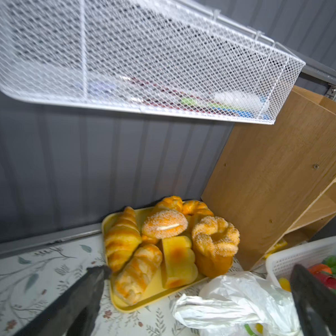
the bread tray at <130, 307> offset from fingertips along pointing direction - 154 mm.
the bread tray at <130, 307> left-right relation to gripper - Left.
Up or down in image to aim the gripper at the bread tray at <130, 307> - Down.
